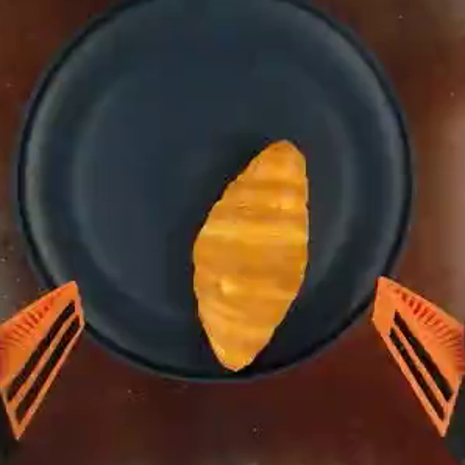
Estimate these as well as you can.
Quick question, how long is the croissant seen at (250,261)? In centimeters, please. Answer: 12.3 cm
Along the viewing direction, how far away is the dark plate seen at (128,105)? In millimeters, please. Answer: 248 mm
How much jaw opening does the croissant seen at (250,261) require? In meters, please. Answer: 0.069 m
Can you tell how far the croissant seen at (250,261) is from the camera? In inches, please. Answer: 8.3 in
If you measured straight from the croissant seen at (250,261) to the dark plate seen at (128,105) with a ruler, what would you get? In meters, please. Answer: 0.132 m
